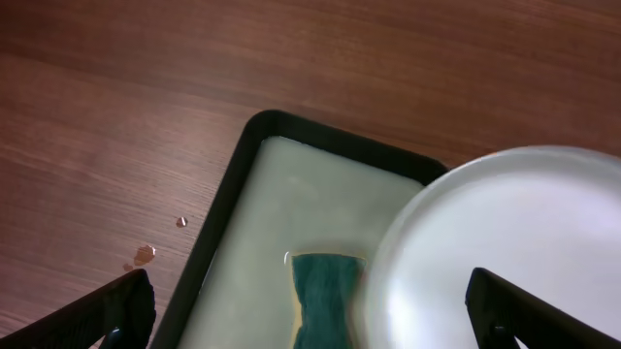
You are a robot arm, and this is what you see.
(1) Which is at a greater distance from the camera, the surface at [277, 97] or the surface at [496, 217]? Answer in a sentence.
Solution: For the surface at [277, 97] versus the surface at [496, 217], the deeper object is the surface at [277, 97].
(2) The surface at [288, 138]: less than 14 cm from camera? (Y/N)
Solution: N
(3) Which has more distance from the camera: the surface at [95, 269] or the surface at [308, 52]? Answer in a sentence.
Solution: Seen from the camera, of the surface at [308, 52] and the surface at [95, 269] the further one is the surface at [308, 52].
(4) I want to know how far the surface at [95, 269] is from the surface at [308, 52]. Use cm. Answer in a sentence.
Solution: A string stretched from the surface at [95, 269] to the surface at [308, 52] would measure 29.8 cm.
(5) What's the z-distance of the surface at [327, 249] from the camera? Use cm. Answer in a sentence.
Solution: In this image, the depth of the surface at [327, 249] is roughly 28.1 cm.
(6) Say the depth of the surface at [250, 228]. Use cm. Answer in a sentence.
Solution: The image puts the surface at [250, 228] at a depth of 28.5 cm.
